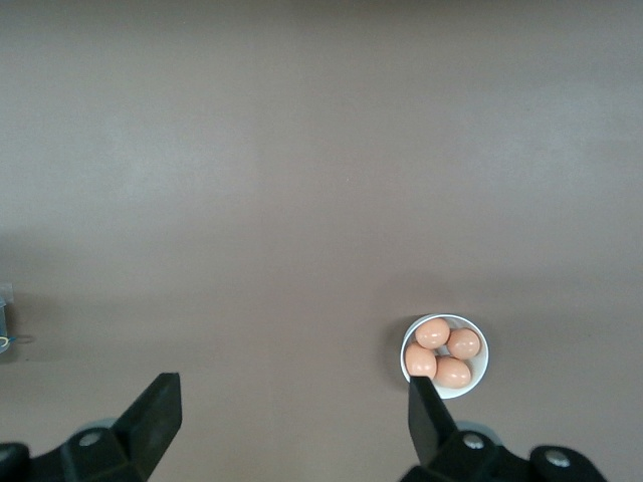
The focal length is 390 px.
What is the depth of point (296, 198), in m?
0.55
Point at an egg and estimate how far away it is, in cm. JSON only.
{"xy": [463, 343], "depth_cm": 51.5}
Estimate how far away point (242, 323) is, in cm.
56.9
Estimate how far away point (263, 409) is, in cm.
58.1
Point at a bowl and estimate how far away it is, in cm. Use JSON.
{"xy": [476, 364], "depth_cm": 52.8}
